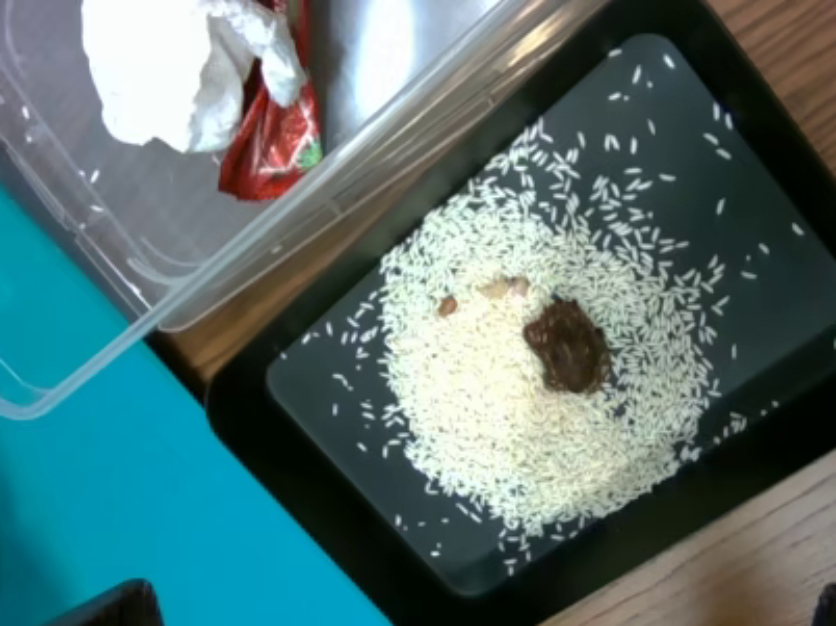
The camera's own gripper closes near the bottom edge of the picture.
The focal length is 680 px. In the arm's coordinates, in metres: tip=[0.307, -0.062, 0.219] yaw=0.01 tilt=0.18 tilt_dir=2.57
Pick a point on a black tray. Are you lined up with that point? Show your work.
Black tray: at (818, 381)
Going straight down, the gripper lands at: (563, 290)
Gap right in the image ≈ 0.115 m
Gap up in the image ≈ -0.037 m
Image right, in the arm's axes = (cos(yaw), sin(yaw)) = (cos(0.01), sin(0.01)) = (1.000, 0.010)
Image up, in the arm's axes = (-sin(yaw), cos(yaw)) = (-0.010, 1.000)
Move = gap right × image right + gap up × image up = 0.115 × (1.000, 0.010) + (-0.037) × (-0.010, 1.000) = (0.115, -0.036) m
Goal = tip + move = (0.307, -0.062) + (0.115, -0.036) = (0.422, -0.098) m
Length of the move = √(0.115² + (-0.036)²) = 0.121 m
Lined up (within 0.02 m)? 0.121 ≥ 0.02, so no
